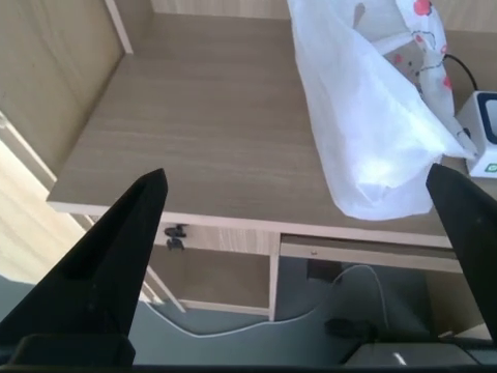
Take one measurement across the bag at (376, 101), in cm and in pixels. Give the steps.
Real size ≈ 19.3 cm
Endpoints: (310, 118), (449, 83)
Apparent size = √((449 − 310)² + (118 − 83)²) = 143 px
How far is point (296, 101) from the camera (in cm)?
57.3
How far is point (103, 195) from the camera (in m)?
0.46
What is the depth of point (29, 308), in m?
0.07
